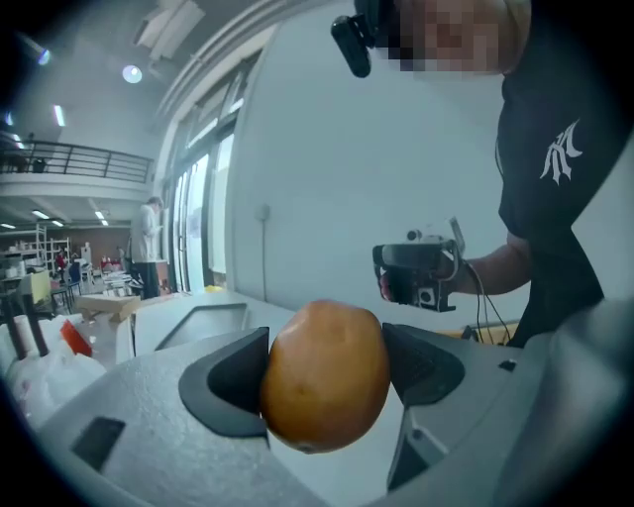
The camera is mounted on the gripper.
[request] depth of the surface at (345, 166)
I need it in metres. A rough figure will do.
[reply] 0.66 m
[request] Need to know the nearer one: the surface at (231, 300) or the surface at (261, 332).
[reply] the surface at (261, 332)
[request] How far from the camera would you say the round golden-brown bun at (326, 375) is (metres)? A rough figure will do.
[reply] 0.07 m
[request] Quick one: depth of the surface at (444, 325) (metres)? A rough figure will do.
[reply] 0.50 m
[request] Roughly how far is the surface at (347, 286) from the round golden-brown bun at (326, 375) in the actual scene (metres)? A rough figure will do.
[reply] 0.63 m
